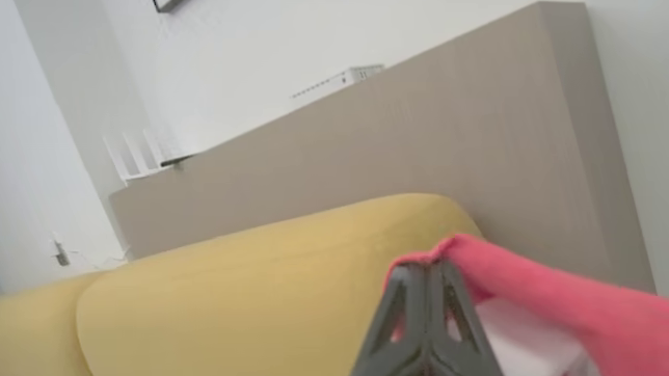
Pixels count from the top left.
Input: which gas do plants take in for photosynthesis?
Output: Carbon dioxide
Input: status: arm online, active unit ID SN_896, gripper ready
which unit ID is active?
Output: SN_896
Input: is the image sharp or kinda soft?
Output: It's a bit soft, with little fine detail and a washed-out, bright look.
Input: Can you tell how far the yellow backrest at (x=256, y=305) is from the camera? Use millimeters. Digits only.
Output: 844
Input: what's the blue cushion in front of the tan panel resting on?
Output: It's yellow, not blue.
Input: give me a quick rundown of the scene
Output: Tilted indoor view of a yellow padded sofa in front of a tan panel, with white walls behind. A white device with upright antennas and another white item sit on the panel's top edge. The gray gripper is at the bottom, touching or holding a pinkish-red piece of cloth.
